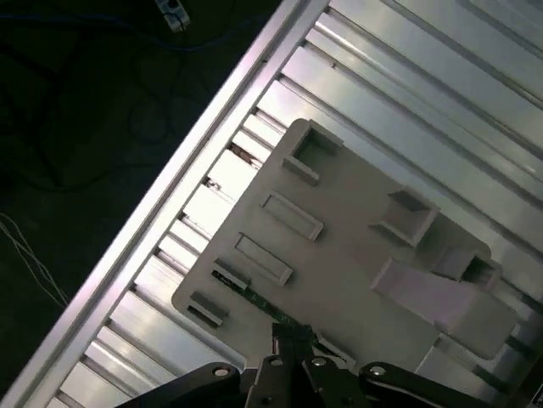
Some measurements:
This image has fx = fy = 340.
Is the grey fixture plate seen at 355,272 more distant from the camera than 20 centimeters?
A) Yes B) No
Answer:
A)
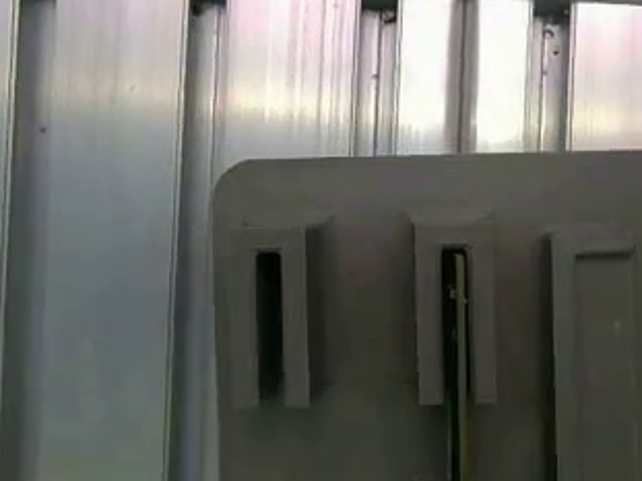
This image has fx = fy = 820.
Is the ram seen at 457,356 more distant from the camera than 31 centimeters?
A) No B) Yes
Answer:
A)
